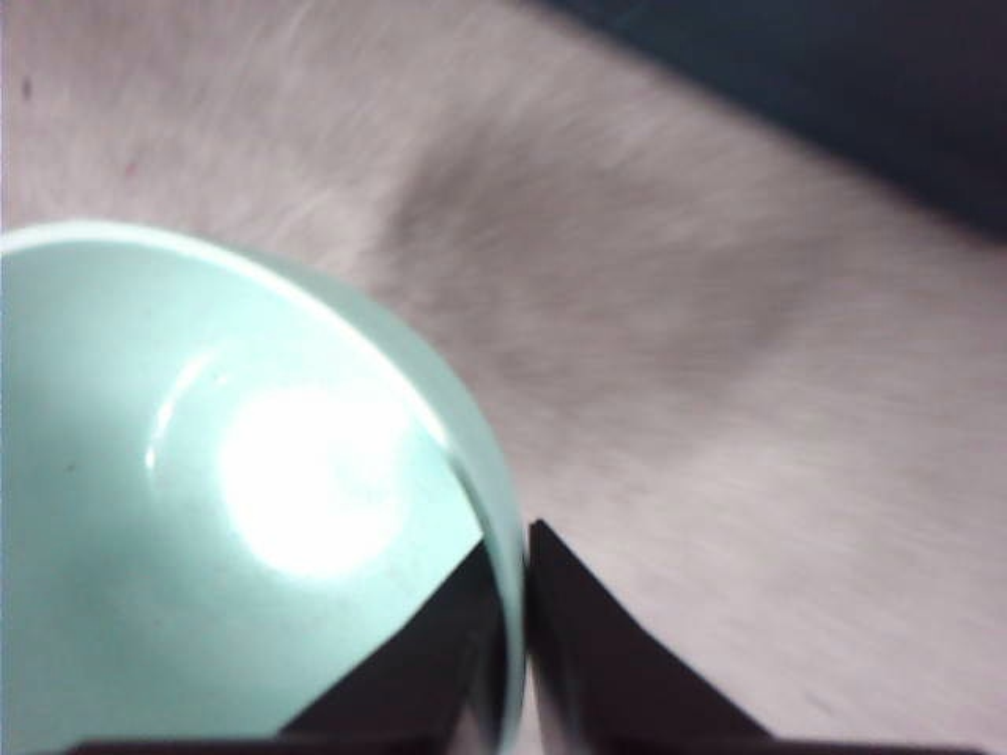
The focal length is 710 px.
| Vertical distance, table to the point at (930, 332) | 0 in. |
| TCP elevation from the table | 4 in. |
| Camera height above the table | 9 in. |
